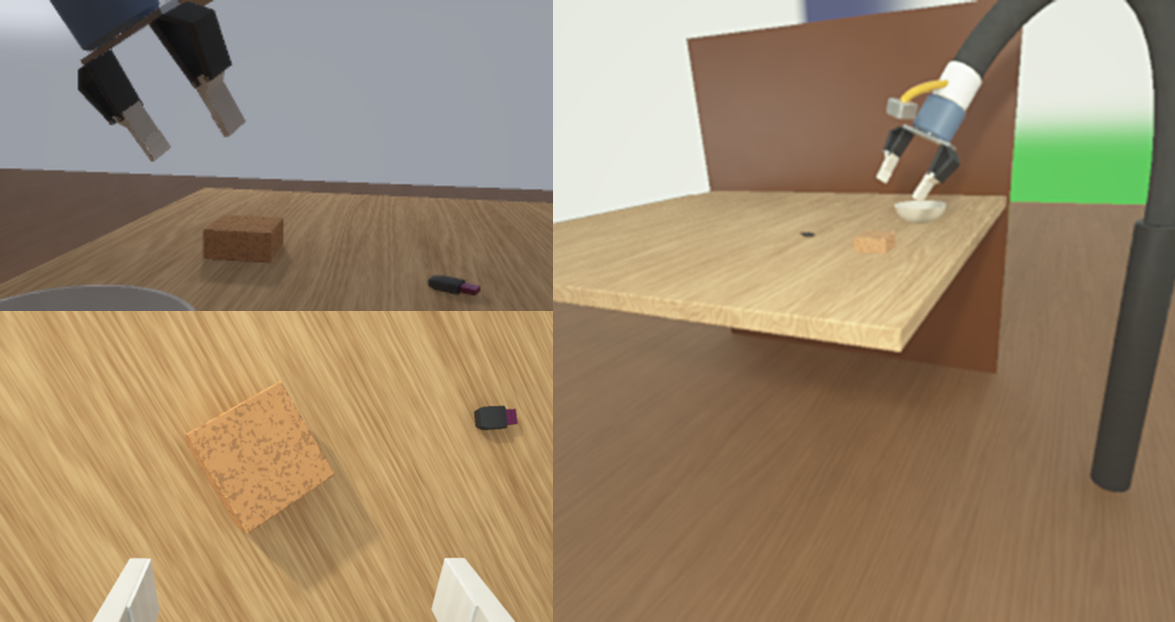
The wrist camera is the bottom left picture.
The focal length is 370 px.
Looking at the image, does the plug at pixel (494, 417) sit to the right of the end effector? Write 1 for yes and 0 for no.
1
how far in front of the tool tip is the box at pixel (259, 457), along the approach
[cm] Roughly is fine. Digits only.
9
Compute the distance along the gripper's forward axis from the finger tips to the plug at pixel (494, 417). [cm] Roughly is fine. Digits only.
17
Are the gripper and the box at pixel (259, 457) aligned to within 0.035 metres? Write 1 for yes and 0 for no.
1
